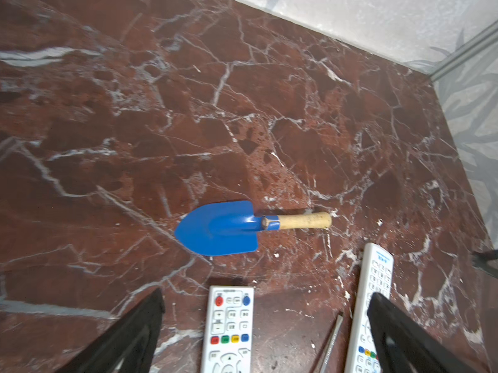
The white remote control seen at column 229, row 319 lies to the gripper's left.
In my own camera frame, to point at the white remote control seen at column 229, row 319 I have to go down.
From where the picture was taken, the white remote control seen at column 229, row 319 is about 22 cm away.
